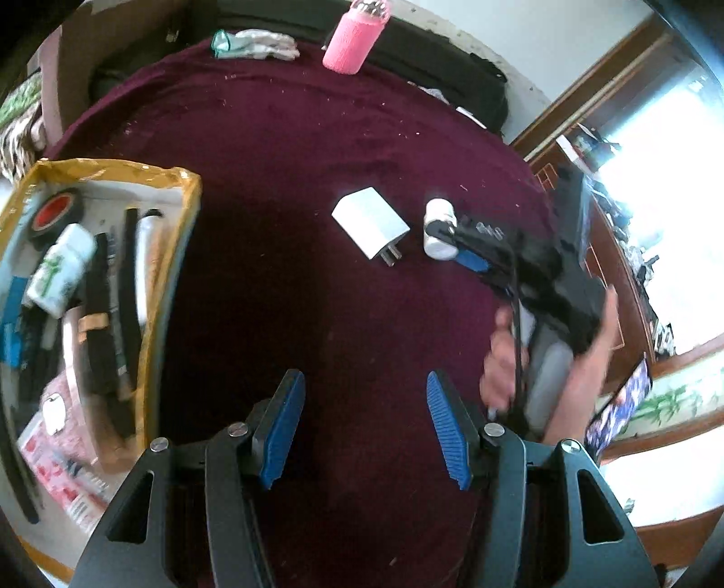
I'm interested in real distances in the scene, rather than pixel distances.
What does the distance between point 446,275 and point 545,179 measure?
131.9 centimetres

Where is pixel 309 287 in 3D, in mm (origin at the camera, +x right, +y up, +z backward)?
(-41, 13, -208)

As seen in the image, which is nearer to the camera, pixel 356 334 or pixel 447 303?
pixel 356 334

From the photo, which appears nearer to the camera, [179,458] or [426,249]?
[179,458]

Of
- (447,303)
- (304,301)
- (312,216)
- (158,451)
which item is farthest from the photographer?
(447,303)

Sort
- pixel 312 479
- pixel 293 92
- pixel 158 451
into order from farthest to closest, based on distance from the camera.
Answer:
1. pixel 293 92
2. pixel 312 479
3. pixel 158 451

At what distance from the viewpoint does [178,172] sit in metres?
0.152

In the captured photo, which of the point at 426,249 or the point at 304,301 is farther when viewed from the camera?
the point at 426,249

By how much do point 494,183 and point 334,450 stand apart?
503mm

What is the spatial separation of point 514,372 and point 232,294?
20.3 centimetres

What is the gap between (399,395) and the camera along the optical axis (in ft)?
0.674

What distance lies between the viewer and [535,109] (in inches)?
46.22

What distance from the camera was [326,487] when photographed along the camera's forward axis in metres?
0.156

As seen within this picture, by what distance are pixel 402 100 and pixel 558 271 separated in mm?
481

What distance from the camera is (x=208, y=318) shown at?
16.6 cm

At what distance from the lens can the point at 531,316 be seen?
6.82 inches

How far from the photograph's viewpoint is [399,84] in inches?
18.62

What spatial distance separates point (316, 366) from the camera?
18.7 cm

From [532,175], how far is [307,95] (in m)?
0.612

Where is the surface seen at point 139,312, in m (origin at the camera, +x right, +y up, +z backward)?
(-0.121, -0.004, -0.115)

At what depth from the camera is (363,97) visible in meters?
0.375

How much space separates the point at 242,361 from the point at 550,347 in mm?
207

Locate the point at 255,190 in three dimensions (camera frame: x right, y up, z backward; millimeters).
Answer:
(-96, 102, -219)
